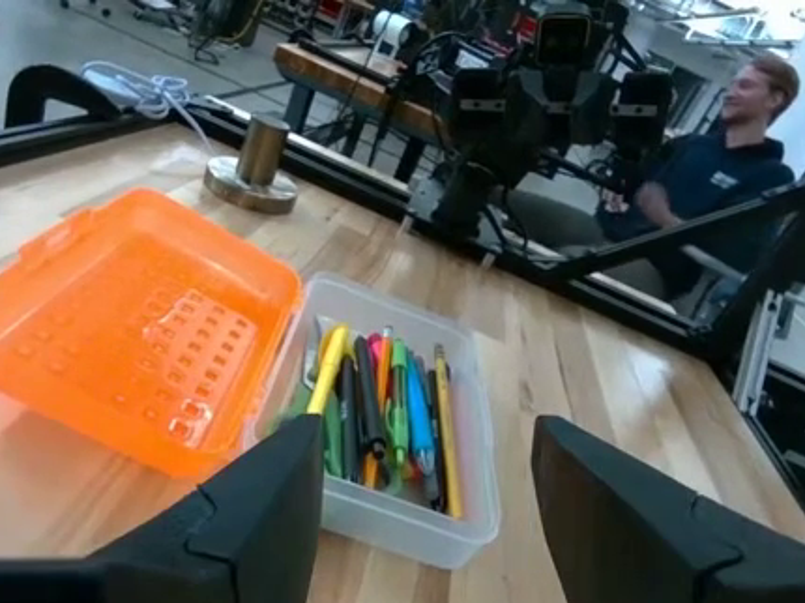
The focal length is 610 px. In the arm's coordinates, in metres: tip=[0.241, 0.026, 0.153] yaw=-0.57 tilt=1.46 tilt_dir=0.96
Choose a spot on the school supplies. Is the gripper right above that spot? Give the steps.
School supplies: pixel (388, 412)
Going straight down, the gripper lands: below the picture
Error right in the picture ≈ 0.043 m
Error up in the picture ≈ 0.221 m
Picture right, in the arm's axes = (cos(yaw), sin(yaw)) = (cos(-0.57), sin(-0.57)) = (0.842, -0.540)
Picture up, in the arm's axes = (-sin(yaw), cos(yaw)) = (0.540, 0.842)
Move = error right × picture right + error up × picture up = 0.043 × (0.842, -0.540) + 0.221 × (0.540, 0.842) = (0.156, 0.163) m
Goal = tip + move = (0.241, 0.026) + (0.156, 0.163) = (0.397, 0.189) m
Distance to move = √(0.156² + 0.163²) = 0.226 m
Lined up (within 0.02 m)? 0.226 ≥ 0.02, so no
